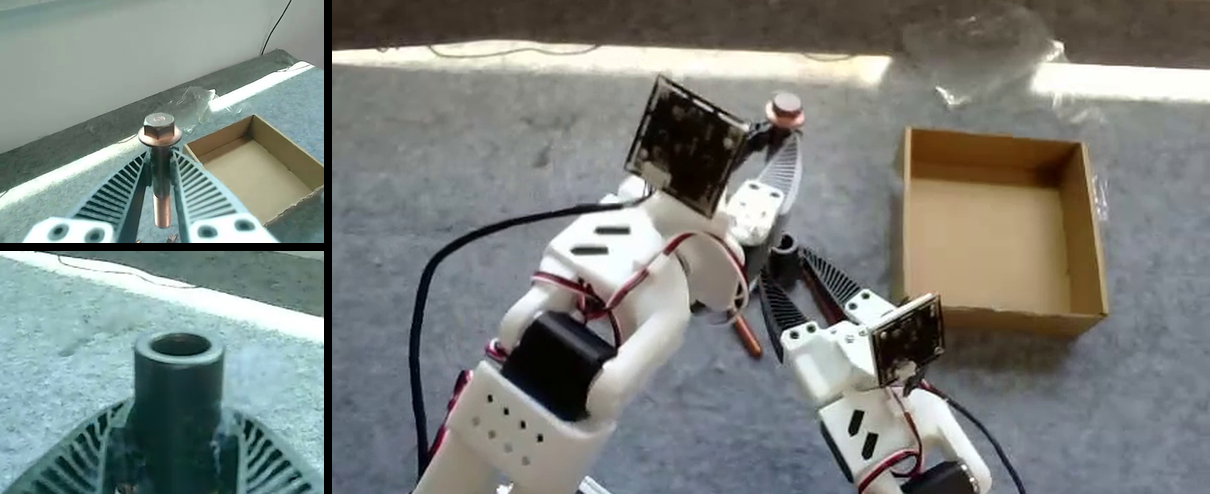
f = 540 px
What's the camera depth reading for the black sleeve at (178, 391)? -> From the look of it, the black sleeve at (178, 391) is 10.3 cm from the camera.
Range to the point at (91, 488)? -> The distance from the camera to the point at (91, 488) comes out to 10.0 cm.
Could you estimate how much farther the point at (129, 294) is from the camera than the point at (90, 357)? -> How much farther the point at (129, 294) is than the point at (90, 357) from the camera: 7.2 cm.
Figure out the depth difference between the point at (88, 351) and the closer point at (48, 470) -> The extra depth of the point at (88, 351) over the point at (48, 470) is 29.2 cm.
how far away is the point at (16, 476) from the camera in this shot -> From the lens, the point at (16, 476) is about 30.3 cm away.
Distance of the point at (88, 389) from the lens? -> The point at (88, 389) has a depth from the camera of 35.6 cm.
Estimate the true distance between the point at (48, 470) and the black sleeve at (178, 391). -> A straight line from the point at (48, 470) to the black sleeve at (178, 391) would be 2.7 cm long.
